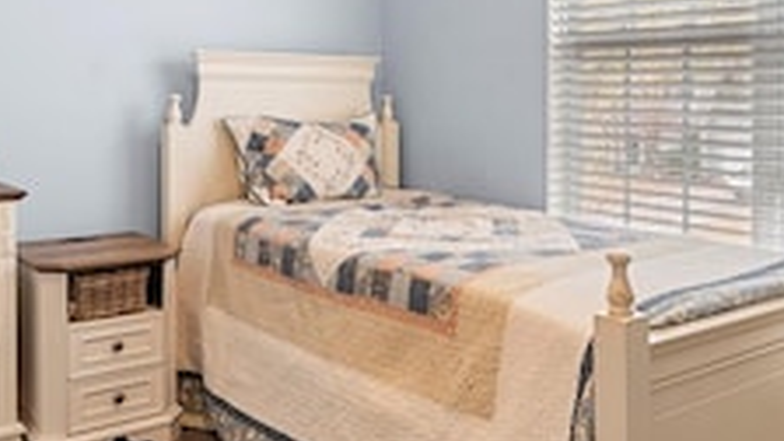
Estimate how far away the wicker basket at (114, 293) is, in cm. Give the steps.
Opposite edges: (66, 299), (150, 288)
True size ≈ 27.0 cm
Apparent size = √((150 - 66)² + (299 - 288)²) = 85 px
Focal length ≈ 880 px
Depth = focal length · true size / apparent size = 880 · 27.0 / 85 = 279.5 cm
